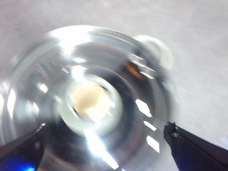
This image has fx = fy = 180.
| measured depth of the lid @ (27, 97) | 10.3 inches |
| the lid @ (27, 97) horizontal side vs hand | left |
